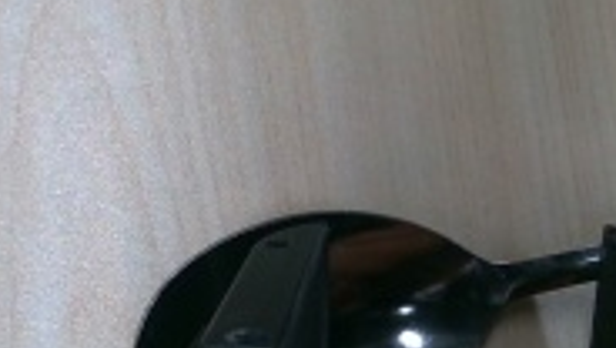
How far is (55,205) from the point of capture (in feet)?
0.368

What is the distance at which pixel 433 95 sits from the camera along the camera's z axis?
118 millimetres

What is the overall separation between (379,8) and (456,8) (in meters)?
0.013

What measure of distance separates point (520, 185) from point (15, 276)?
79 millimetres

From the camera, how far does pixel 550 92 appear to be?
0.119 metres

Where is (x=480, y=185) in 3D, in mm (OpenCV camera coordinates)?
(28, 2, 116)

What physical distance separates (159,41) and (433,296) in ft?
0.191

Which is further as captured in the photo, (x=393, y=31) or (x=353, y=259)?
(x=393, y=31)

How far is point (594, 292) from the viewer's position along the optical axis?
0.114m

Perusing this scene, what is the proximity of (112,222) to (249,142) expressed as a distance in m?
0.024

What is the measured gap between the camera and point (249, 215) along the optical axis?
11.4cm

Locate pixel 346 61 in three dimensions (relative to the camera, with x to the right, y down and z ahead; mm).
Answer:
(7, -18, 118)

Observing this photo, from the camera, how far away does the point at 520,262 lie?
0.362 feet

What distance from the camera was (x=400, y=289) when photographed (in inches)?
3.68

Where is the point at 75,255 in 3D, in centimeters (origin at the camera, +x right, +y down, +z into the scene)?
(-3.4, 1.2, 11.1)

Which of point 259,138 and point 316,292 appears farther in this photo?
point 259,138

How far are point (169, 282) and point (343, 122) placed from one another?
0.036 metres

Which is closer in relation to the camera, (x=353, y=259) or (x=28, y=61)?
(x=353, y=259)

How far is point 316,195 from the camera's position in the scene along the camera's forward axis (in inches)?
4.52

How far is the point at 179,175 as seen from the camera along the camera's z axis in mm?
114

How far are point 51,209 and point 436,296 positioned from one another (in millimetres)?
58
